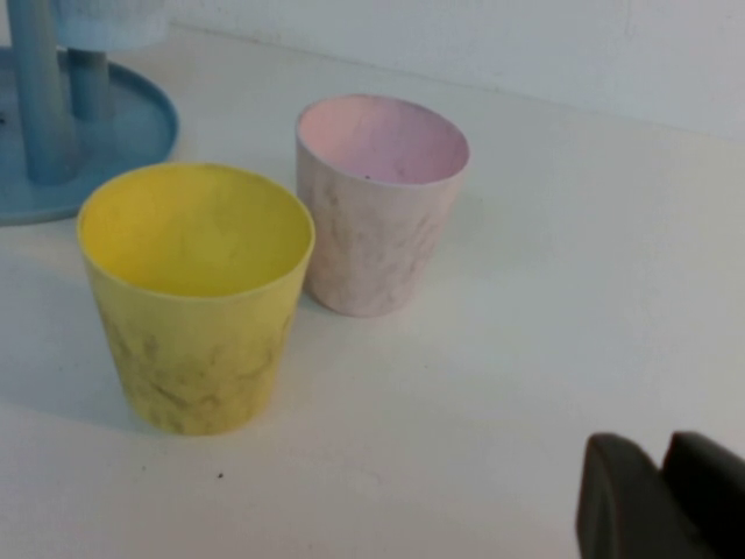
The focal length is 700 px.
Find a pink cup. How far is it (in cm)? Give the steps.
Position in the image: (381, 162)
Edges: (382, 97), (382, 313)
Apparent size = 313 - 97 = 216 px
Actual size ~ 10.5 cm
Distance from the camera = focal length * actual size / apparent size = 700 * 10.5 / 216 = 34.0 cm
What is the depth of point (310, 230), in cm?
25.9
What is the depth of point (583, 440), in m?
0.318
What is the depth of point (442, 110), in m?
0.543
